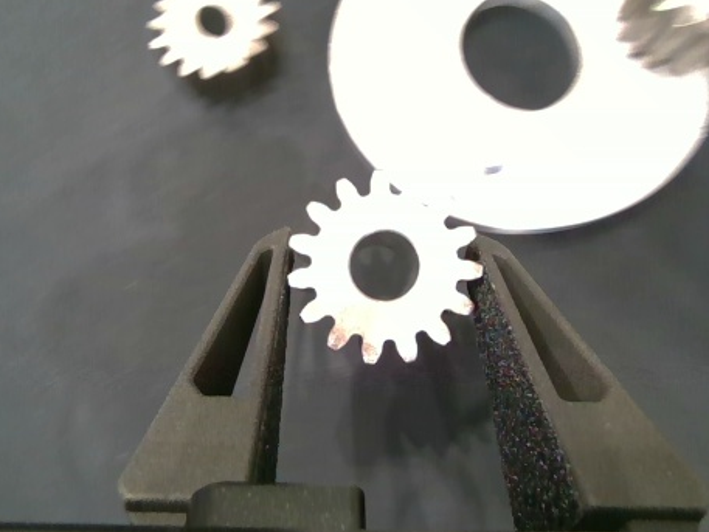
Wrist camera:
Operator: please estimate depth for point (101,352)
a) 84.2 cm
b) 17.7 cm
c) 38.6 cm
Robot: b
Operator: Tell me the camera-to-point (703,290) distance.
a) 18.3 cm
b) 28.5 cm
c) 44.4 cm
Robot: a
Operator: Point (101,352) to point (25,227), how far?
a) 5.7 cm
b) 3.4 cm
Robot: a
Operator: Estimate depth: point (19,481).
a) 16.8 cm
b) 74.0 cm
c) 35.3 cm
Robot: a
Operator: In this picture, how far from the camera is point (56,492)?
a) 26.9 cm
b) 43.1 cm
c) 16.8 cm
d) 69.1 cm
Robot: c
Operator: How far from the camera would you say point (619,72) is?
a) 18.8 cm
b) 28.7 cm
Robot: a
